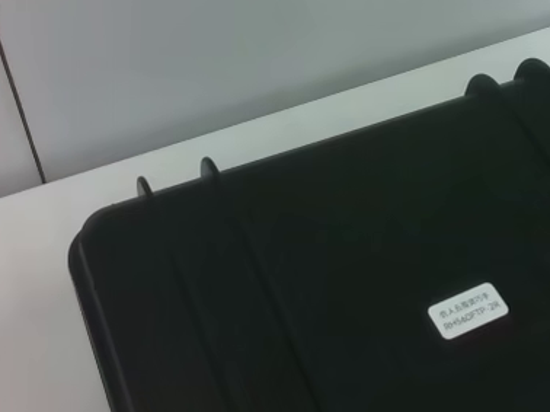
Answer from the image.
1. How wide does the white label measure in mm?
14 millimeters
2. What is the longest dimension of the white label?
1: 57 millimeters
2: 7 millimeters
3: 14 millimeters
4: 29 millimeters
4
